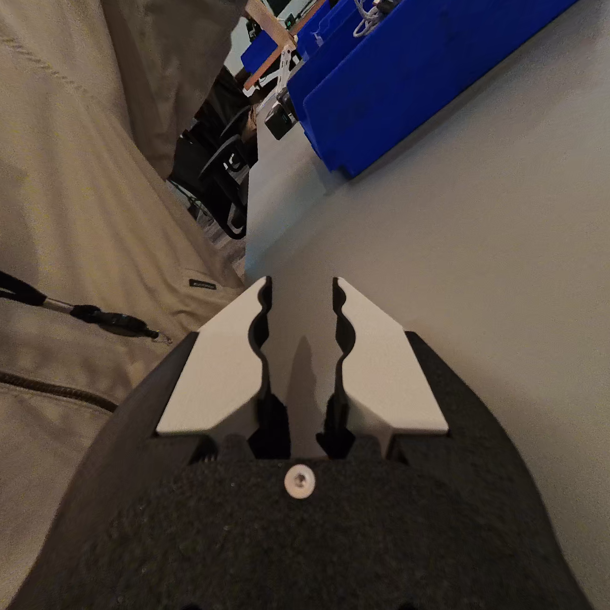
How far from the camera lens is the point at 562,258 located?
0.445 feet

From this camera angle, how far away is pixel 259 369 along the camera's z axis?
3.08 inches

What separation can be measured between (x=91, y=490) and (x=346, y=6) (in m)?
0.954

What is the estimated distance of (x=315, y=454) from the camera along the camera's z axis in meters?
0.162

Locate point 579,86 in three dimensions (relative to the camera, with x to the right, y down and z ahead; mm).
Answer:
(199, -159, 186)

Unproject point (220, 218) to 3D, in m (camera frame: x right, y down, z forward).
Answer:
(-0.419, -0.427, 1.262)

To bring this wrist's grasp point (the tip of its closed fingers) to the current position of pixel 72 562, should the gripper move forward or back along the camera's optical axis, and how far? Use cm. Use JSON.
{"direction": "back", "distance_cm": 10.9}

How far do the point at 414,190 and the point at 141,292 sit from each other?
28.2 centimetres

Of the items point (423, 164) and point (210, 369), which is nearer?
point (210, 369)

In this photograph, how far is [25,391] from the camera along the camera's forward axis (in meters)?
0.177

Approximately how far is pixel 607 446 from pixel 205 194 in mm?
1363

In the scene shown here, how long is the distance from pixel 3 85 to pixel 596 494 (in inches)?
16.68

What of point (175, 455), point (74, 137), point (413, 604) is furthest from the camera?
point (74, 137)

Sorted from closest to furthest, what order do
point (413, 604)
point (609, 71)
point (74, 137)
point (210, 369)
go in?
point (413, 604)
point (210, 369)
point (609, 71)
point (74, 137)

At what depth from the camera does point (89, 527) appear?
1.85 inches

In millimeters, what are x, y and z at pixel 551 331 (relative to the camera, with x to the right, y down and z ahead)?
(118, 13, 122)

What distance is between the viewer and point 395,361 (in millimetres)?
81

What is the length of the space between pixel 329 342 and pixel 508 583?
0.167 meters

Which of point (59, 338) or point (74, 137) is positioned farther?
point (74, 137)

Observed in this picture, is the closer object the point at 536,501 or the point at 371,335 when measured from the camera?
the point at 536,501

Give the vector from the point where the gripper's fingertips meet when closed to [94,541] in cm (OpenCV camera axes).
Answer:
(-3.4, 5.4, -11.0)

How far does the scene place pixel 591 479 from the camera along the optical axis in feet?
0.304

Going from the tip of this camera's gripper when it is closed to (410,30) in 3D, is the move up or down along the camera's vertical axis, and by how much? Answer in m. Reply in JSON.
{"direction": "up", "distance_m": 0.229}

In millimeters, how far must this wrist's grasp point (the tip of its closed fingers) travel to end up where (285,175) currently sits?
422

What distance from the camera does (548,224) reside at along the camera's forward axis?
14.9cm

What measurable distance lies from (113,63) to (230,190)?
90.1cm

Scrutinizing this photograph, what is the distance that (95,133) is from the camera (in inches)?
9.58
